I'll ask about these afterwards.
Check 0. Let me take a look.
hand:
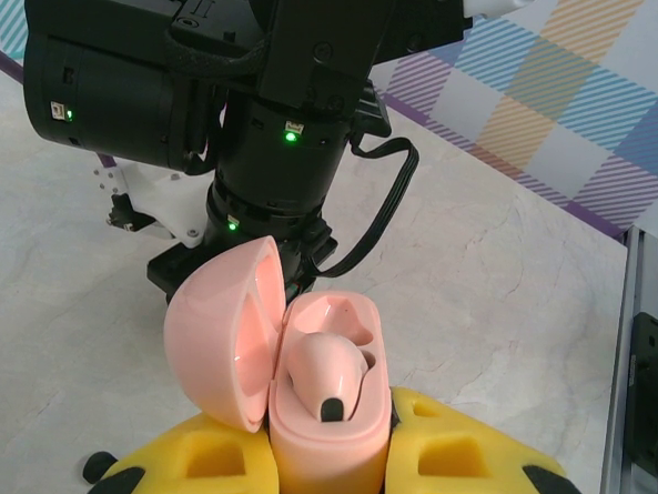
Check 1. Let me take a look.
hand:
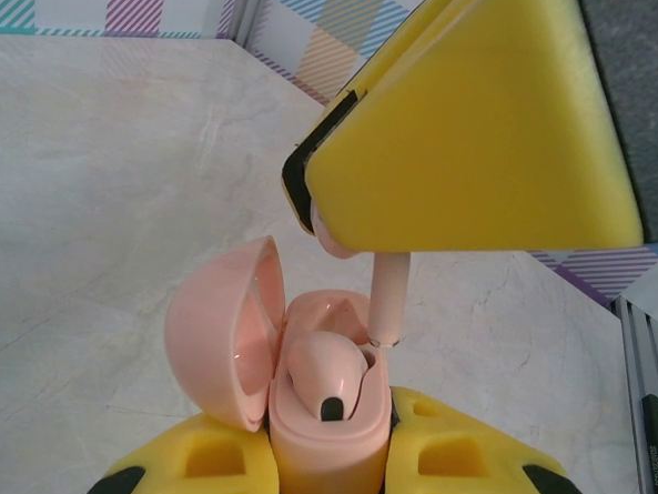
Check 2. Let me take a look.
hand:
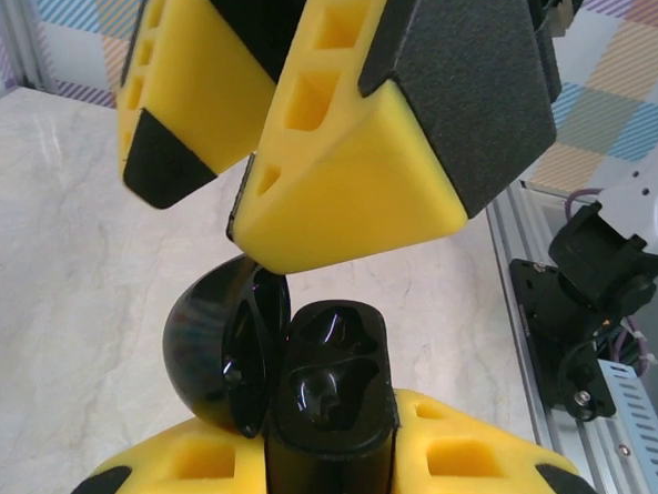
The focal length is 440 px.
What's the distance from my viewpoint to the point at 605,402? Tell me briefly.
Roughly 0.409 m from the viewpoint.
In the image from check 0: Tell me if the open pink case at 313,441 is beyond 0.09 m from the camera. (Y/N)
N
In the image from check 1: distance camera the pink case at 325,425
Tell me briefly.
Somewhere near 0.064 m.
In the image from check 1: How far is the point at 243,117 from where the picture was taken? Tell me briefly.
Approximately 0.523 m.
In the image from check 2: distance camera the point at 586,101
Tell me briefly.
Roughly 0.624 m from the viewpoint.
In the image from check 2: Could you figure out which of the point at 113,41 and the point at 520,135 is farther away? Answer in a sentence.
My answer is the point at 113,41.
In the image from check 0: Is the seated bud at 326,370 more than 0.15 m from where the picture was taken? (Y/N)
N
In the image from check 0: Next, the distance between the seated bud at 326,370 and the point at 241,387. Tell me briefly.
About 0.013 m.
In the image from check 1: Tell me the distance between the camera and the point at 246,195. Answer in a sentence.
The point at 246,195 sits about 0.407 m away.
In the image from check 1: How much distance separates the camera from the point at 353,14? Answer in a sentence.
I'd say 0.674 m.
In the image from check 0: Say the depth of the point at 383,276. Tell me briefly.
Estimated at 0.416 m.
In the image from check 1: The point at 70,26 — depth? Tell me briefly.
Close to 0.513 m.
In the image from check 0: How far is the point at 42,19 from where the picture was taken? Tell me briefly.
Somewhere near 0.152 m.
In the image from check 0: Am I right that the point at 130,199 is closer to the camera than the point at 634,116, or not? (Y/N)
Y
